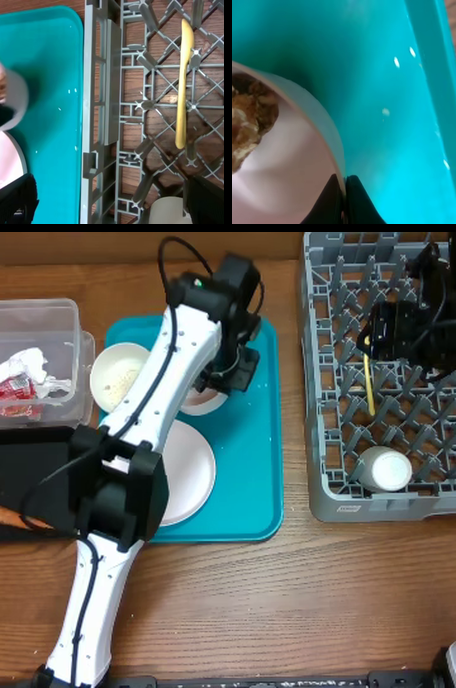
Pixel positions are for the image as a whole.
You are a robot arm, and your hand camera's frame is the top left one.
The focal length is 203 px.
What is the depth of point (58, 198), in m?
0.360
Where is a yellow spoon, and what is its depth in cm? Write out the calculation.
Pixel: (181, 93)
Endpoints: (181, 149), (188, 22)
Apparent span = sqrt((188 - 181)^2 + (149 - 22)^2) = 127 px
Real span ≈ 15.1 cm
Depth = focal length * real span / apparent span = 203 * 15.1 / 127 = 24.1 cm
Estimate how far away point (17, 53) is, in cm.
37.7
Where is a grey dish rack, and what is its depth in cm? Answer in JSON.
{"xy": [101, 93], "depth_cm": 25.3}
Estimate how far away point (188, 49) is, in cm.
23.6
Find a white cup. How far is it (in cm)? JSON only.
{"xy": [169, 213], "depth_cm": 22.6}
